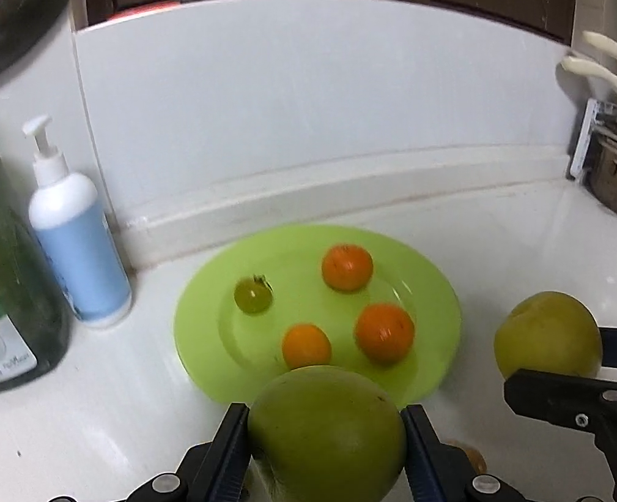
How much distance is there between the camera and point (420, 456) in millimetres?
84

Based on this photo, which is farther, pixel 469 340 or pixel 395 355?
pixel 469 340

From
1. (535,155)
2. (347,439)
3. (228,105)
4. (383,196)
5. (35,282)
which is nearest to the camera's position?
(347,439)

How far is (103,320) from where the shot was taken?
0.286 m

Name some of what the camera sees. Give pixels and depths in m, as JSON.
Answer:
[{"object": "pump bottle", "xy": [76, 245], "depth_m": 0.244}, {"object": "white counter", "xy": [544, 245], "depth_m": 0.389}, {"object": "green apple", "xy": [327, 447], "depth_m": 0.083}, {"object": "small green tomato", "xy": [254, 294], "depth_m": 0.285}, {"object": "lime green plate", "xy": [428, 281], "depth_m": 0.304}]

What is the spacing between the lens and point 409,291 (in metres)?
0.304

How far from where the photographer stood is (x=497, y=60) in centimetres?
41.5

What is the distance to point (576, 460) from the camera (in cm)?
17.4

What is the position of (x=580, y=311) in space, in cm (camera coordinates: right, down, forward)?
(11.2, 2.0, 12.4)

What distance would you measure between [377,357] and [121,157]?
0.284 m

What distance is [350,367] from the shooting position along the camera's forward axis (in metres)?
0.248

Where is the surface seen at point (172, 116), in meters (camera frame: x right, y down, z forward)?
(-0.125, -0.128, 0.318)

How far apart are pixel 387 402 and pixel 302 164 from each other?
33.4 cm

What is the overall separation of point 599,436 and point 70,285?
1.096 feet

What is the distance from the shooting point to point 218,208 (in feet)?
1.221

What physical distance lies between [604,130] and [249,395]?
663 millimetres

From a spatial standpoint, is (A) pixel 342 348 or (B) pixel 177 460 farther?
(A) pixel 342 348

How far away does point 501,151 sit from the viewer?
1.639 ft
